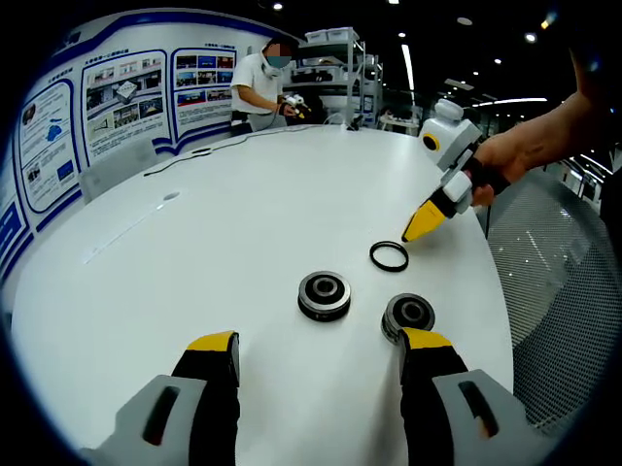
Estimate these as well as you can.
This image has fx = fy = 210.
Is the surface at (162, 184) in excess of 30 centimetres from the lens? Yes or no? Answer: Yes.
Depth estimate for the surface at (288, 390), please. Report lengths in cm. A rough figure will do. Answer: I'd say 11 centimetres.
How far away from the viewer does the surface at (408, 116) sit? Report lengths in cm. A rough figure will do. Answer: 445 centimetres or so.
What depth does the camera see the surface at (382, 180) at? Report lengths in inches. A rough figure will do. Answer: Estimated at 17 inches.
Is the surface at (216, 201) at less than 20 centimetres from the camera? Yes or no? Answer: No.
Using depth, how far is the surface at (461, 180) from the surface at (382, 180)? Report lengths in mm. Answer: I'd say 256 millimetres.
